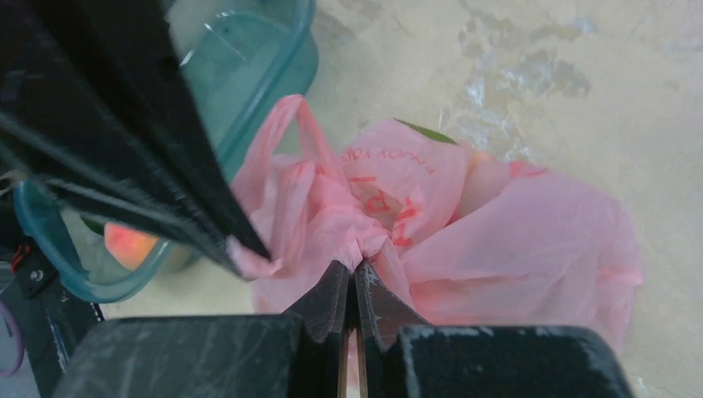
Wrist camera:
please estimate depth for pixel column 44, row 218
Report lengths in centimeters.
~38.2 cm

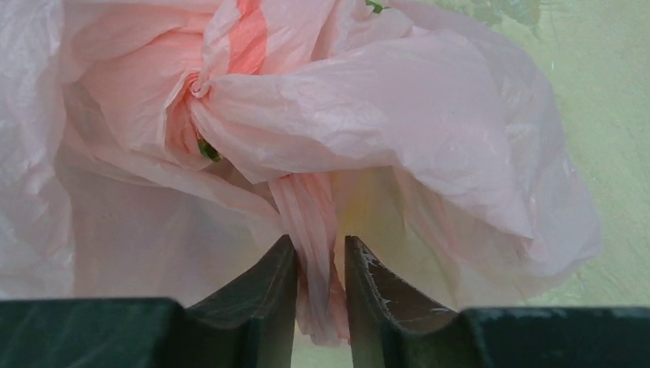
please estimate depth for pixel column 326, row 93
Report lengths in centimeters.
~11.5 cm

